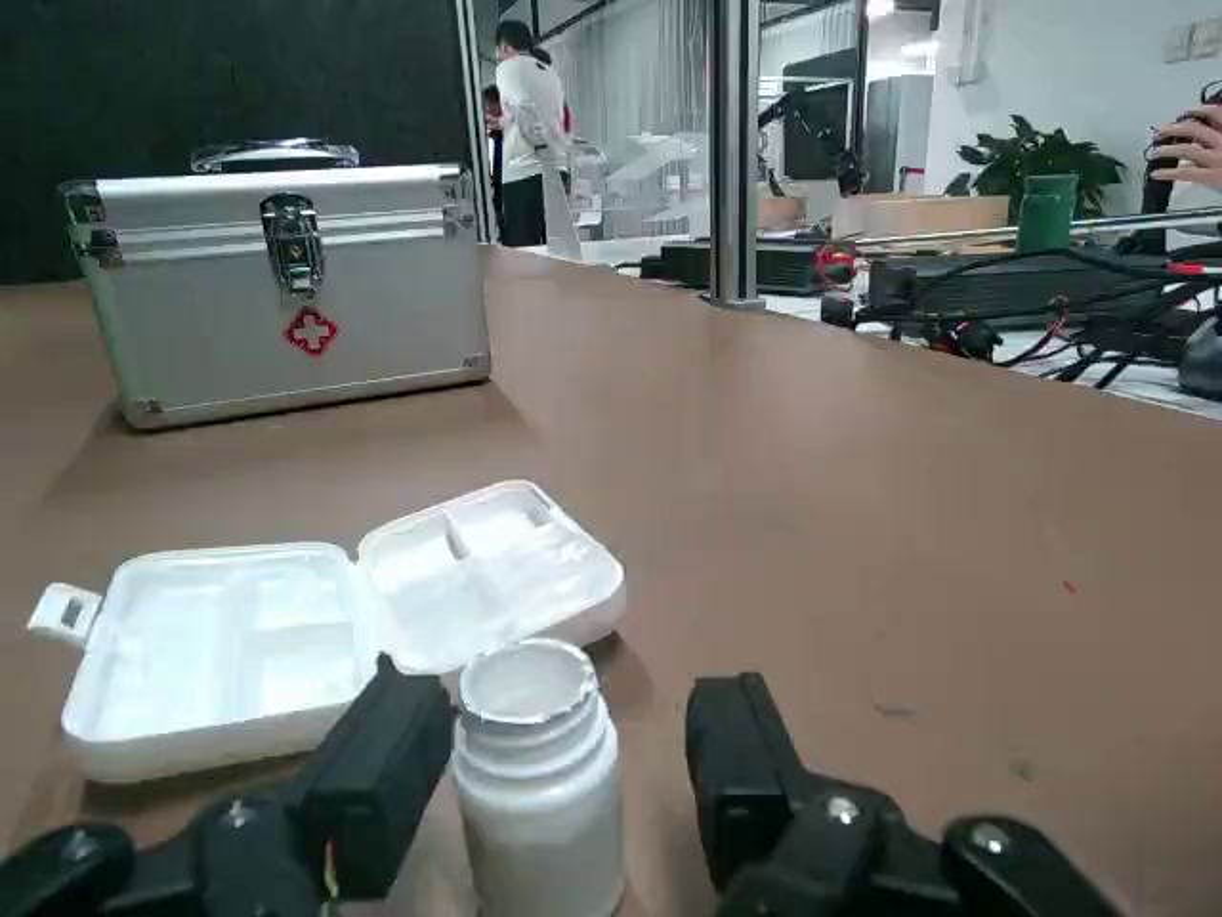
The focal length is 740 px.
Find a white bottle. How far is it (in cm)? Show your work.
Location: (537, 744)
Endpoints: (456, 785), (616, 774)
Apparent size = sqrt((616 - 456)^2 + (785 - 774)^2) = 160 px
Physical size ≈ 2.9 cm
Depth = focal length * physical size / apparent size = 740 * 2.9 / 160 = 13.4 cm
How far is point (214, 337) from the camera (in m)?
0.481
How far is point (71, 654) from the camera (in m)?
0.253
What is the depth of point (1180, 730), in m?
0.194
